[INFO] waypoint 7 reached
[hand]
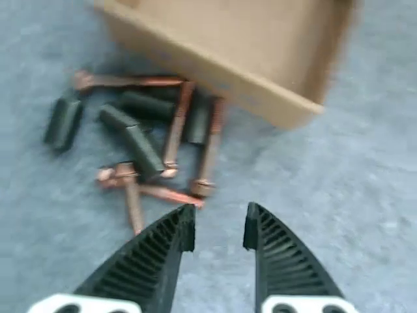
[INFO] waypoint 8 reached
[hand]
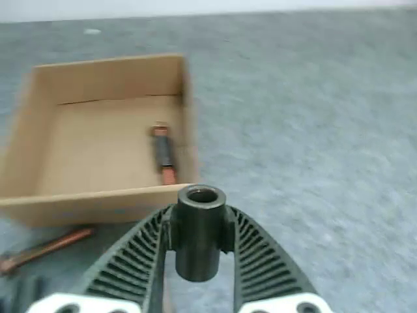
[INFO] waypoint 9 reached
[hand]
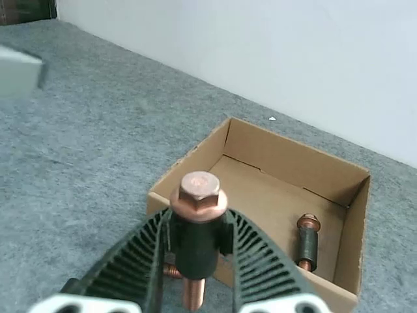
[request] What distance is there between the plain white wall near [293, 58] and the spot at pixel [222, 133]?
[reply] Approx. 0.198 meters
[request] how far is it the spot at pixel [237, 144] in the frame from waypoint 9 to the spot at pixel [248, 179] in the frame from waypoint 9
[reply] Approx. 0.042 meters
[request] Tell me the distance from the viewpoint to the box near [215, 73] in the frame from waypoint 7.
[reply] Approx. 0.189 meters
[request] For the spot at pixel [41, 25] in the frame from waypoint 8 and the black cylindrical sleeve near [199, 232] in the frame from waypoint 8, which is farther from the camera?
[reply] The spot at pixel [41, 25] in the frame from waypoint 8
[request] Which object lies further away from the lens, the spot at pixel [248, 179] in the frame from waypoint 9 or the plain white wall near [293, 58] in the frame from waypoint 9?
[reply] The plain white wall near [293, 58] in the frame from waypoint 9
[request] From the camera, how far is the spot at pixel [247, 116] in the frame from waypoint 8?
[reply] Approx. 0.314 meters
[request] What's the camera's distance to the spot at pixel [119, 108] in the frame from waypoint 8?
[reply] Approx. 0.326 meters
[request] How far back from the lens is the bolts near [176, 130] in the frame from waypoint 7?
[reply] Approx. 0.210 meters
